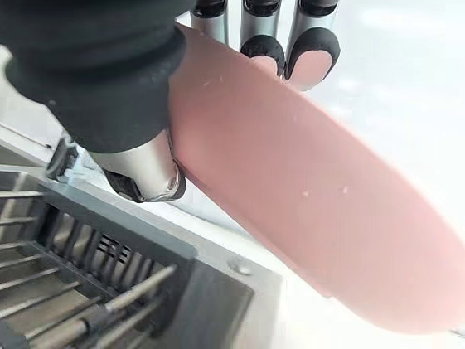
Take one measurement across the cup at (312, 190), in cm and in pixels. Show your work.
Actual size: about 4.2 cm
Edges: (267, 247), (356, 137)
Size in pixels = sqrt((356 - 267)^2 + (247 - 137)^2) = 141 px
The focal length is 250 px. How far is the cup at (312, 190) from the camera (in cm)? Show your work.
Distance = focal length * actual size / size in pixels = 250 * 4.2 / 141 = 7.4 cm
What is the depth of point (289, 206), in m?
0.07
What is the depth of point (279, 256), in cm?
8.1
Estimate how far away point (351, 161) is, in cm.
6.4
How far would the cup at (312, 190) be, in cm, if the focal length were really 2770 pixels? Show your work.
Distance = focal length * actual size / size in pixels = 2770 * 4.2 / 141 = 82.5 cm
